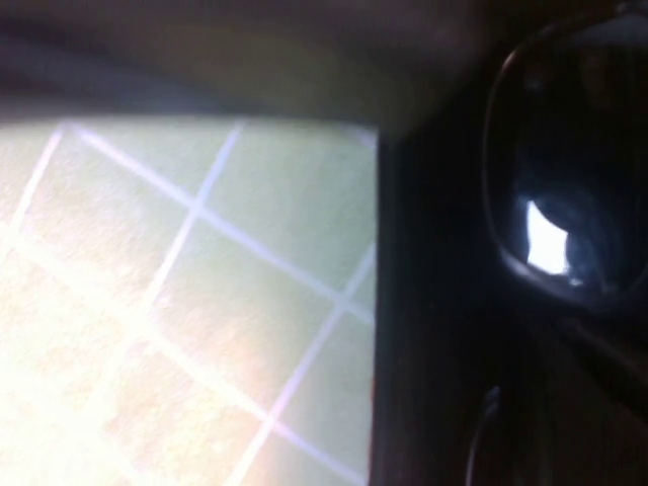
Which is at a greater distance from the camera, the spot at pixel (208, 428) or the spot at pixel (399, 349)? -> the spot at pixel (208, 428)
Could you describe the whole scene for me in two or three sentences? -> The photo is a blurry close-up, with a pale surface crossed by a grid of light lines on the left, so bright in the lower corner that it is washed out. The right side is very dark, with a glossy black rounded shape near the top that shows a bright white reflection. A blurred dark band runs across the top.
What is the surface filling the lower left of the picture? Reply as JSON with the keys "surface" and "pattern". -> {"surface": "pale, brightly lit surface, possibly tiled", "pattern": "grid of light lines"}
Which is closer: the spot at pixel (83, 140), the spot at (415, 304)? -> the spot at (415, 304)
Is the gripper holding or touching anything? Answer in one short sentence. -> I can't see it clearly gripping anything in this blurry view.
